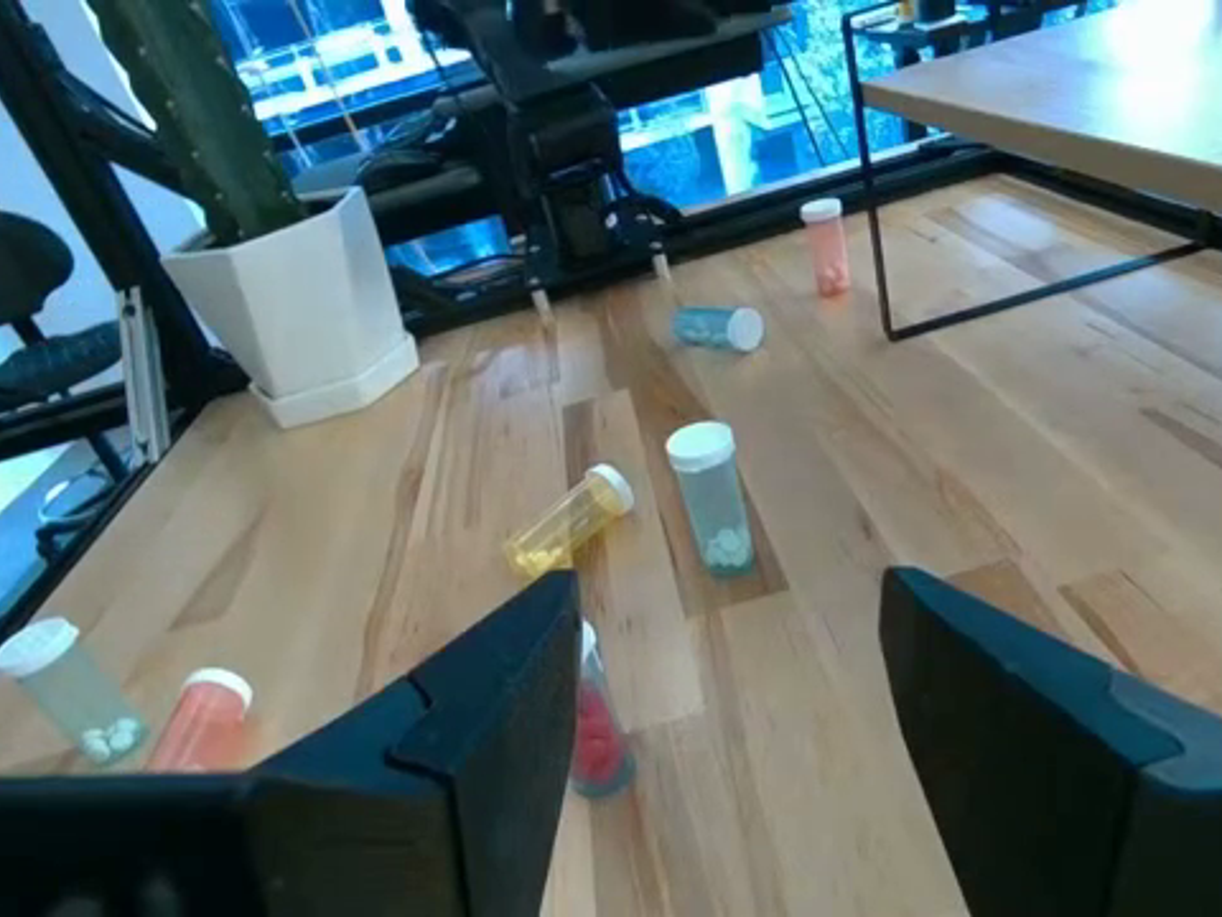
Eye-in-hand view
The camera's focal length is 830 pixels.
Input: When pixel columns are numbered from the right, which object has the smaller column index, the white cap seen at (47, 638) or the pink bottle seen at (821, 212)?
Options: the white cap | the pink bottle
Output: the pink bottle
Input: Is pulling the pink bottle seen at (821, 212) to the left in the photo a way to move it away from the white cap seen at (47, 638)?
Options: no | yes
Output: no
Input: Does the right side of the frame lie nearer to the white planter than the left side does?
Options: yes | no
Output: no
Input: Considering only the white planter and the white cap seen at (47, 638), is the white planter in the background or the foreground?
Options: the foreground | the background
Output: the background
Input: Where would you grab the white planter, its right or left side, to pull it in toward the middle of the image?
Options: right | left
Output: right
